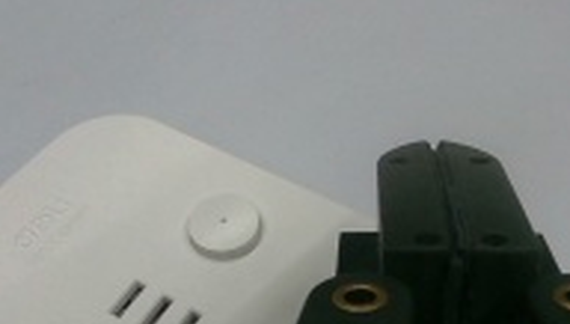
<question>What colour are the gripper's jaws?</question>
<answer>The gripper's jaws are black.</answer>
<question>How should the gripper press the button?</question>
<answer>Push gently, straight down on its centre.</answer>
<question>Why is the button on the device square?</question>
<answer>It isn't square; it's round.</answer>
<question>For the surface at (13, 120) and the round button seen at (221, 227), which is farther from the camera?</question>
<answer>the surface at (13, 120)</answer>
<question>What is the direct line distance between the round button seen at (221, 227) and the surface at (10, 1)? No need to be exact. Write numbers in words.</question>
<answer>one hundred forty-eight millimetres</answer>
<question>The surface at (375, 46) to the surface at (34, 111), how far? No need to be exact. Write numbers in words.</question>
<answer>one hundred five millimetres</answer>
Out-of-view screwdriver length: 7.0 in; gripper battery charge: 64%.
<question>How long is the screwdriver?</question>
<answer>The screwdriver is 7.0 in long.</answer>
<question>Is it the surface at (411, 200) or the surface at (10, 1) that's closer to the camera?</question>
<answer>the surface at (411, 200)</answer>
